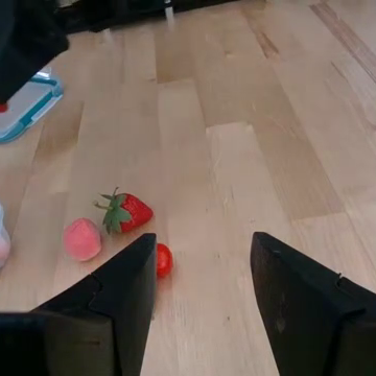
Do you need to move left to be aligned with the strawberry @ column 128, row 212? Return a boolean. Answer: true
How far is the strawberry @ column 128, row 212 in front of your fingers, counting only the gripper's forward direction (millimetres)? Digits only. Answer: 147
